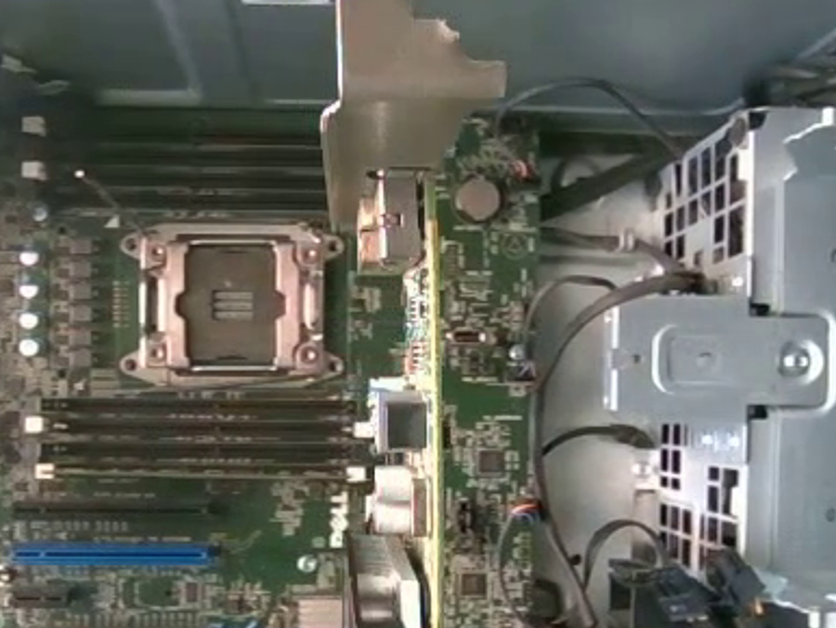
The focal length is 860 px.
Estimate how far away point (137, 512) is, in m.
0.396
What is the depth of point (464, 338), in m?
0.390
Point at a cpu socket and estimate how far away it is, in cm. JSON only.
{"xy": [230, 291], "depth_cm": 39.4}
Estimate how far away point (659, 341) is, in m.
0.323
